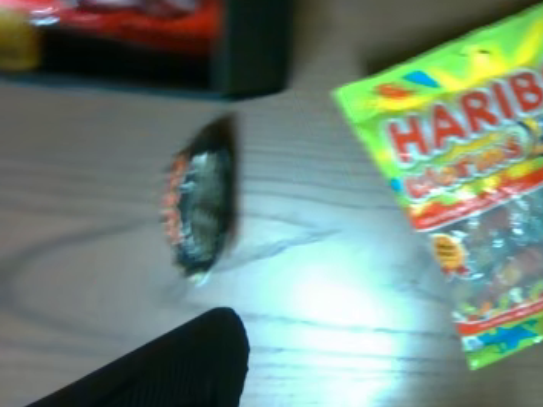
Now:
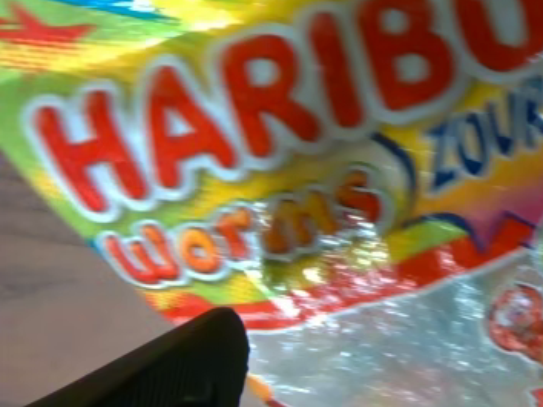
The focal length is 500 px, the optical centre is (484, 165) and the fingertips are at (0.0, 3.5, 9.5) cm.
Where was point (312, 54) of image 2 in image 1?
[493, 95]
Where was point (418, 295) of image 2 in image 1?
[534, 190]
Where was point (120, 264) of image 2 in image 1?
[407, 189]
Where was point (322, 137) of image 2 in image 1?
[499, 124]
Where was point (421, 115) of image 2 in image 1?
[534, 114]
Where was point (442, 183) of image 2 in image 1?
out of view
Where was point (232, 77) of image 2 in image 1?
[465, 105]
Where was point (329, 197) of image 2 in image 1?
[503, 146]
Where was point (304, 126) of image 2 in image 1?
[492, 120]
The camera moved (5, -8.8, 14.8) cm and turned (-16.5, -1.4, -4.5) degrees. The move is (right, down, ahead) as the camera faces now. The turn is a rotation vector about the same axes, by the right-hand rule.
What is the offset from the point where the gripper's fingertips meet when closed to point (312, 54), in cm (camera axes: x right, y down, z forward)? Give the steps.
In image 1: (493, 95)
Lens distortion: small
Corrected for the turn = (493, 95) rotated by (16.5, 1.4, 4.5) degrees = (519, -61)
Parallax in x = 519 - 312 = 207 px
Pixels from centre = 519 - 484 = 35 px
Depth = (focal length * move right - pixels from centre * move ahead) / parallax = (500 * 5 - 35 * 14.8) / 207 = (2500 - 518) / 207 = 1982 / 207 = 9.6 cm
Right of the camera = (x - centre x) * depth / focal length = (312 - 484) * 9.6 / 500 = -3.3 cm
Down from the camera = (y - centre y) * depth / focal length = (54 - 165) * 9.6 / 500 = -2.1 cm
Offset = (right, down, depth) - fingertips = (-3.3, -2.1, 9.6) - (0.0, 3.5, 9.5) = (-3.3, -5.6, 0.1) cm
Would closing now pinch that exact spot? no
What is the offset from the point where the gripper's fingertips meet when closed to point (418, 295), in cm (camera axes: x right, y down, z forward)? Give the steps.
In image 1: (534, 190)
Lens distortion: small
Corrected for the turn = (534, 190) rotated by (16.5, 1.4, 4.5) degrees = (552, 48)
Parallax in y = 48 - 295 = -247 px
Pixels from centre = 48 - 165 = -117 px
Depth = (focal length * move down - pixels from centre * move ahead) / parallax = (500 * (-8.8) - (-117) * 14.8) / (-247) = (-4400 - (-1731.6)) / (-247) = -2668.4 / (-247) = 10.8 cm
Right of the camera = (x - centre x) * depth / focal length = (418 - 484) * 10.8 / 500 = -1.4 cm
Down from the camera = (y - centre y) * depth / focal length = (295 - 165) * 10.8 / 500 = 2.8 cm
Offset = (right, down, depth) - fingertips = (-1.4, 2.8, 10.8) - (0.0, 3.5, 9.5) = (-1.4, -0.7, 1.3) cm
Would closing now pinch that exact spot? maybe
